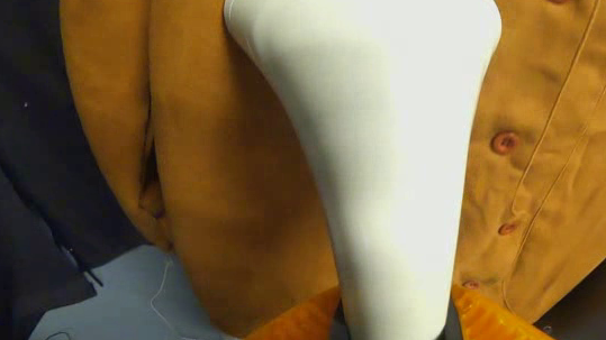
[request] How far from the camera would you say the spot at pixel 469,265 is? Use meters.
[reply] 0.219 meters
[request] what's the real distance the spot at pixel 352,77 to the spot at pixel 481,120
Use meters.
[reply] 0.096 meters
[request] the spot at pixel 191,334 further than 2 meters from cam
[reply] no
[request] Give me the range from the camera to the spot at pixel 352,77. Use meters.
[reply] 0.094 meters
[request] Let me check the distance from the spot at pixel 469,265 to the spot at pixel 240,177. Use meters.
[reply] 0.159 meters
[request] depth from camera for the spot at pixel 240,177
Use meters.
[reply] 0.184 meters
